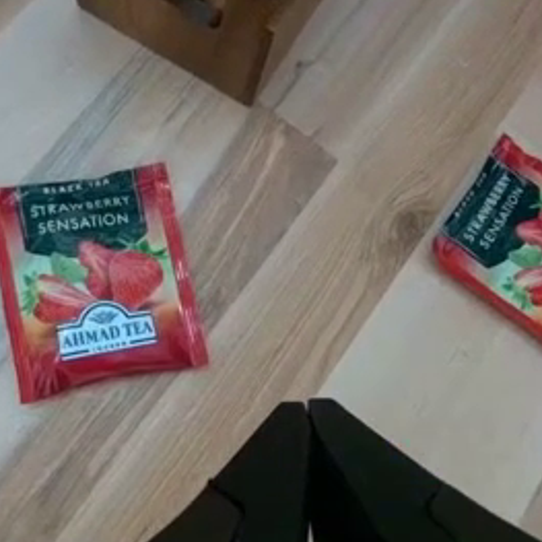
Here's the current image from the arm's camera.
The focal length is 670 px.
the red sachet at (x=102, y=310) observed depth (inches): 9
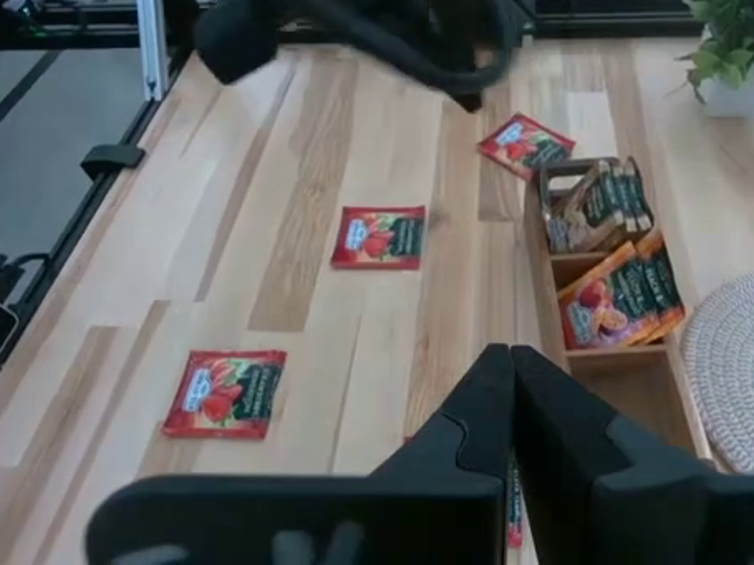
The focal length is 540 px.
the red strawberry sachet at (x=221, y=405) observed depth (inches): 15
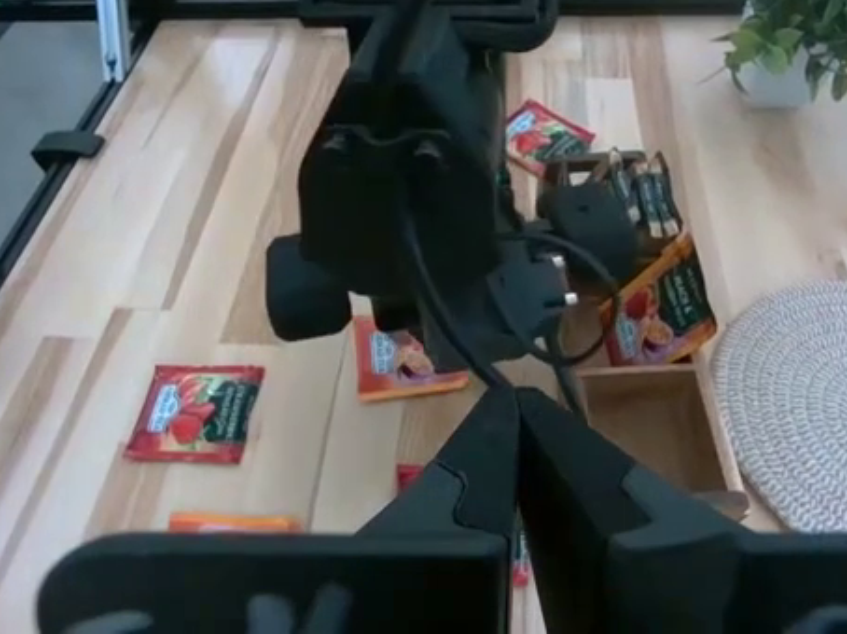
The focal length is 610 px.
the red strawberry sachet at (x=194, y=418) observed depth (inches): 15
